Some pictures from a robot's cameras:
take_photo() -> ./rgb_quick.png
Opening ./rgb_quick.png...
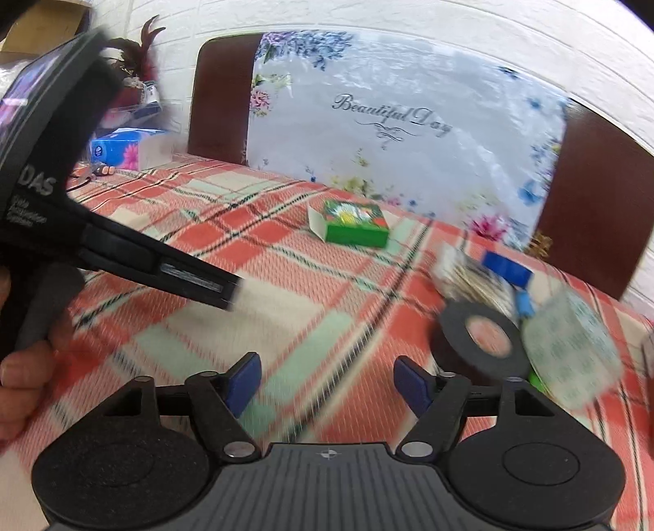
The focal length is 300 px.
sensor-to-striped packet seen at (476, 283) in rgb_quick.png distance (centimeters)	22.5
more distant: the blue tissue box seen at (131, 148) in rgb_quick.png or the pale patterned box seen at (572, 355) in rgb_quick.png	blue tissue box
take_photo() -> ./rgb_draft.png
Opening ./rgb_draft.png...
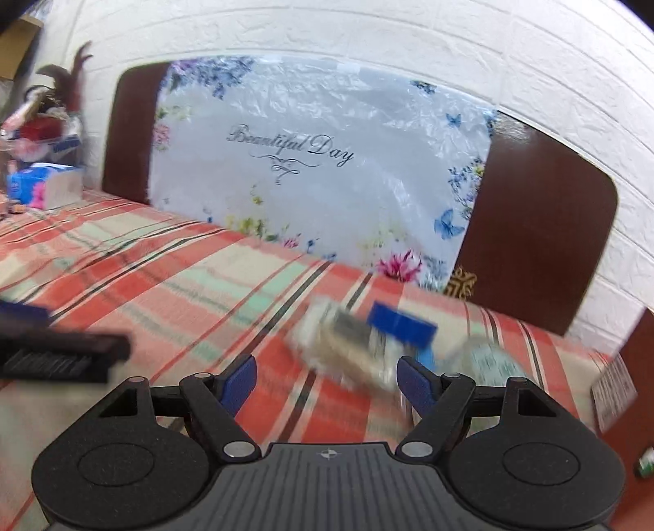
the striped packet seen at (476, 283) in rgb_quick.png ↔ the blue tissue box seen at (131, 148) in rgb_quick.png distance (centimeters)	47.2
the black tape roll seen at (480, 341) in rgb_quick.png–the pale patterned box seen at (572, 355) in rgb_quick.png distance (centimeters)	6.4
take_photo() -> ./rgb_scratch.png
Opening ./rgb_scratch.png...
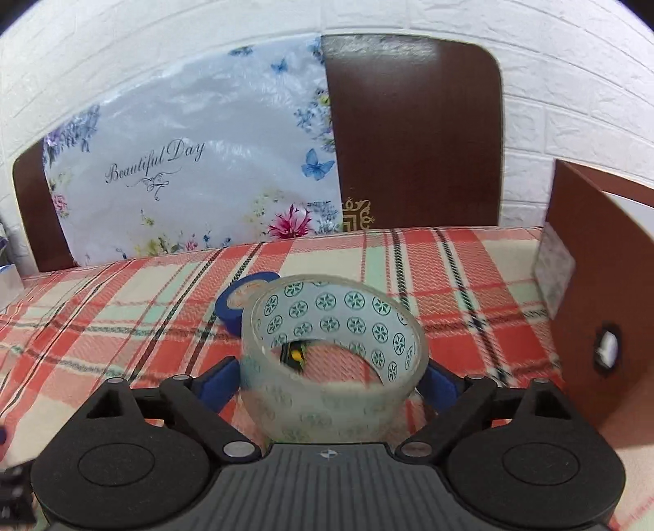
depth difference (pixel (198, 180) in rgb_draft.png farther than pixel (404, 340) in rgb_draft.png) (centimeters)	16.0
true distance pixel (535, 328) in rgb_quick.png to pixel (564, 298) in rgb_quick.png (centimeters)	3.0
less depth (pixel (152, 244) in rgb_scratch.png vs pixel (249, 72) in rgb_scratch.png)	pixel (249, 72) in rgb_scratch.png
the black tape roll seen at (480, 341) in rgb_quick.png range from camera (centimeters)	17.5
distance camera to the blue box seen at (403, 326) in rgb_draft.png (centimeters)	20.9
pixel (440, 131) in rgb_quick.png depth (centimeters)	33.3
